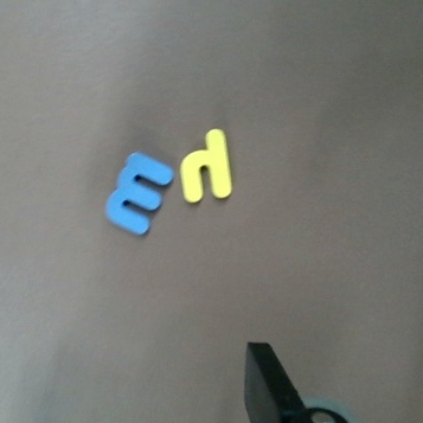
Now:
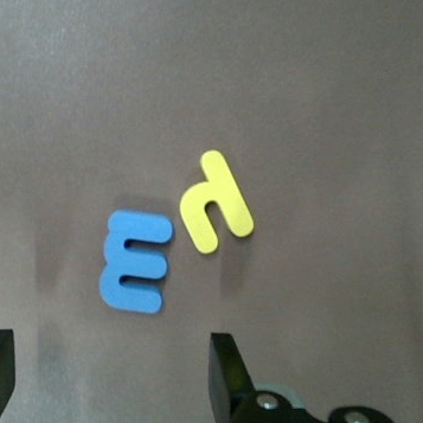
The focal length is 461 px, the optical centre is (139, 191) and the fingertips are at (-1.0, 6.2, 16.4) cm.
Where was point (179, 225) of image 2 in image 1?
[177, 176]
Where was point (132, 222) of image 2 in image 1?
[144, 163]
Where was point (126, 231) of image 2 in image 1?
[138, 169]
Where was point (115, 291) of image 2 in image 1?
[116, 209]
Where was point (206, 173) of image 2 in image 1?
[208, 144]
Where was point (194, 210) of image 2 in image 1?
[191, 168]
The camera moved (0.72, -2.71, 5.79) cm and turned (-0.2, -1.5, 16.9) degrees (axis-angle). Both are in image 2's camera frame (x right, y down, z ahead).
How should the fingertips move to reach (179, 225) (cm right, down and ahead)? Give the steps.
Same point in image 1: (177, 176)
Lens distortion: small
With the camera's turn undone = (177, 176) rotated by (0.2, 1.5, -16.9) degrees = (183, 162)
Shift in y = 162 - 225 = -63 px
Pixels from centre = 162 - 191 = -29 px
Depth = (focal length · move down - pixels from centre · move ahead) / shift = (461 · (-2.71) - (-29) · 5.79) / (-63) = (-1249.31 - (-167.91)) / (-63) = -1081.4 / (-63) = 17.2 cm
Right of the camera = (x - centre x) · depth / focal length = (179 - 139) · 17.2 / 461 = 1.5 cm
Down from the camera = (y - centre y) · depth / focal length = (225 - 191) · 17.2 / 461 = 1.3 cm
From the fingertips = (right, down, depth) - fingertips = (1.5, 1.3, 17.2) - (-1.0, 6.2, 16.4) = (2.5, -4.9, 0.8) cm
Between the fingers? no
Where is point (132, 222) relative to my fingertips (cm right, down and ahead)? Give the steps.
Same point in image 1: (144, 163)
Lens distortion: small
With the camera's turn undone = (144, 163) rotated by (0.2, 1.5, -16.9) degrees = (147, 159)
Shift in y = 159 - 222 = -63 px
Pixels from centre = 159 - 191 = -32 px
Depth = (focal length · move down - pixels from centre · move ahead) / shift = (461 · (-2.71) - (-32) · 5.79) / (-63) = (-1249.31 - (-185.28)) / (-63) = -1064.03 / (-63) = 16.9 cm
Right of the camera = (x - centre x) · depth / focal length = (132 - 139) · 16.9 / 461 = -0.3 cm
Down from the camera = (y - centre y) · depth / focal length = (222 - 191) · 16.9 / 461 = 1.1 cm
From the fingertips = (right, down, depth) - fingertips = (-0.3, 1.1, 16.9) - (-1.0, 6.2, 16.4) = (0.7, -5.1, 0.5) cm
Between the fingers? no
